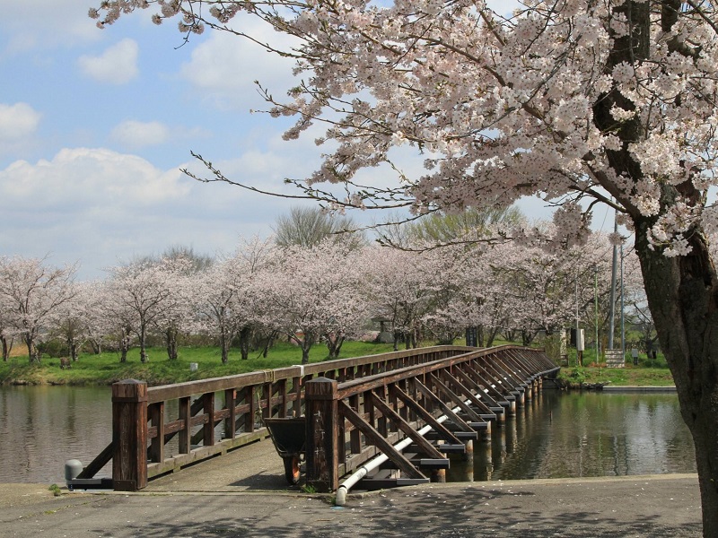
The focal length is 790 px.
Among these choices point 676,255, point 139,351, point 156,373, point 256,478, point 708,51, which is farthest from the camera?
point 139,351

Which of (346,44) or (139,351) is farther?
(139,351)

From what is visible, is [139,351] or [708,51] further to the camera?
[139,351]

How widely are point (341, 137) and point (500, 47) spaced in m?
2.02

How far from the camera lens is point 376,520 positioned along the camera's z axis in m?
6.62

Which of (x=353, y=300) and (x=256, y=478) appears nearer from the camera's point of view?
(x=256, y=478)

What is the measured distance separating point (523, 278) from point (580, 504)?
1516 inches

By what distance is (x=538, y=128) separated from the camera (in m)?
6.04

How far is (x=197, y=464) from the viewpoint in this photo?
378 inches

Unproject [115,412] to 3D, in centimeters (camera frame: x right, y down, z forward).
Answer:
(-241, 142, 785)

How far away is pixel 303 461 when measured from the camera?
9.78 metres

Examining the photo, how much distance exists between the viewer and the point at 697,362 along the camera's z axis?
5.45 metres

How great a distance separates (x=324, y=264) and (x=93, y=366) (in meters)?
14.4

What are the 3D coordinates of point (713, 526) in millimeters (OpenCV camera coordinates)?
(2423, 1766, 5428)

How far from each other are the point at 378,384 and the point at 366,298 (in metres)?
38.8

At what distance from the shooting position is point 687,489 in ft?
25.2

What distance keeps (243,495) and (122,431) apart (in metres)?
1.35

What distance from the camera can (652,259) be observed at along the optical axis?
5667 mm

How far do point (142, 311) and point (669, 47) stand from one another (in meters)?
45.7

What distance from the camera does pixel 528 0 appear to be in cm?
642

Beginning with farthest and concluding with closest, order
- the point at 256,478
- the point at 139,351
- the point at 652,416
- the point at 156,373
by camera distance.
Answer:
1. the point at 139,351
2. the point at 156,373
3. the point at 652,416
4. the point at 256,478

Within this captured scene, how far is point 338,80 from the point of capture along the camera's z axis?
6.68m

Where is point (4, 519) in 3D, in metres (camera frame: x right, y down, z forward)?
(-2.91, 2.06, 6.54)
